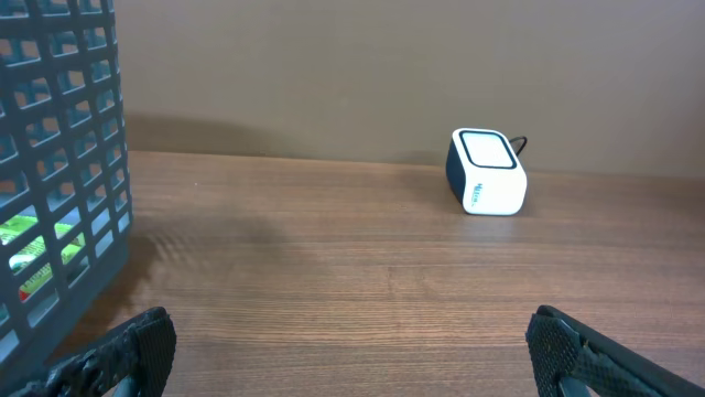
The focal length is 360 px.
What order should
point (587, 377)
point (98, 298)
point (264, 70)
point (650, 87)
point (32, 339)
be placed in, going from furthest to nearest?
1. point (650, 87)
2. point (264, 70)
3. point (98, 298)
4. point (32, 339)
5. point (587, 377)

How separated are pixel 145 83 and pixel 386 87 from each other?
1.243 feet

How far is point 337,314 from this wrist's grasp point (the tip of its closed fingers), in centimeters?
24.3

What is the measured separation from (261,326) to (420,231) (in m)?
0.234

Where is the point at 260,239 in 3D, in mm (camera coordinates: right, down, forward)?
(-108, 47, 416)

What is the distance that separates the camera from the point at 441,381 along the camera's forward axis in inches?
10.94

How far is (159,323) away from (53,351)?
268 mm

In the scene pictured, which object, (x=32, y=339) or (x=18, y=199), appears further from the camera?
(x=32, y=339)

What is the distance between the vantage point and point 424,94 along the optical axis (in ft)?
1.929

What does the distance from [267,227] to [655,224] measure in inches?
22.04

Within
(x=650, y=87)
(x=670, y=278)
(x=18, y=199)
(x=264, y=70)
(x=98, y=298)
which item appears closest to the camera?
(x=18, y=199)

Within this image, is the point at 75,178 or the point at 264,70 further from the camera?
the point at 264,70

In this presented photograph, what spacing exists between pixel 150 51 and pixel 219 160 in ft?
0.618

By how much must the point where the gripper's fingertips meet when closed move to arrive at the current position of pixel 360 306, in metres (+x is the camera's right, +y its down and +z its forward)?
(0.008, 0.067, 0.244)

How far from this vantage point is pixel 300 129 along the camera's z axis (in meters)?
0.608

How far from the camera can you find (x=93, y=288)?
1.006 ft

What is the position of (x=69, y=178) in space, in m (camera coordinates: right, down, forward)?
(-0.203, -0.015, 0.254)

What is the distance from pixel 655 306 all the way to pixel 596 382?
0.410 m

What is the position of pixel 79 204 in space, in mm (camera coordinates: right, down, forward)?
(-208, 4, 269)

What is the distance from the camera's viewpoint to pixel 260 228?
436 millimetres

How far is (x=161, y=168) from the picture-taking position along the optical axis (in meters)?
0.552

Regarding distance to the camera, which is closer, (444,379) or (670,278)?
(444,379)

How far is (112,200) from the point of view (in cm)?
31.5

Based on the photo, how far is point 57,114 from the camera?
0.761 feet

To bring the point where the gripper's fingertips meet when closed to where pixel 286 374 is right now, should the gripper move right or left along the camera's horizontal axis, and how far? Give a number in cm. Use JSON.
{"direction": "left", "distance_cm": 5.0}

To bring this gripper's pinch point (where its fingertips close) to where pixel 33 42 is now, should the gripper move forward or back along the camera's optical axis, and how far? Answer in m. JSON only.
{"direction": "forward", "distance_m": 0.114}

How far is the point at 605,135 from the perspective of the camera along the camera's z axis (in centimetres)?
64.0
